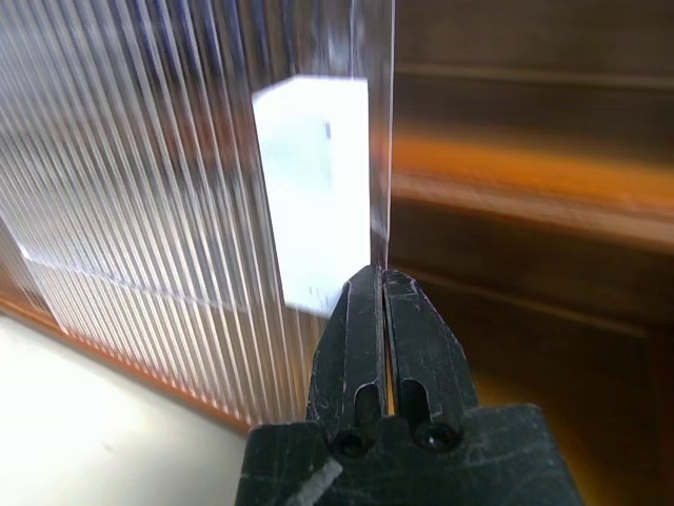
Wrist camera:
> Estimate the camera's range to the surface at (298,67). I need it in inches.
4.1 in
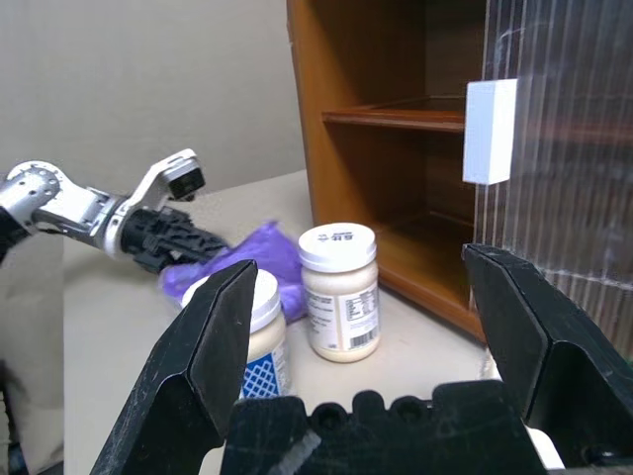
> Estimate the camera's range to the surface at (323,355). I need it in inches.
11.0 in
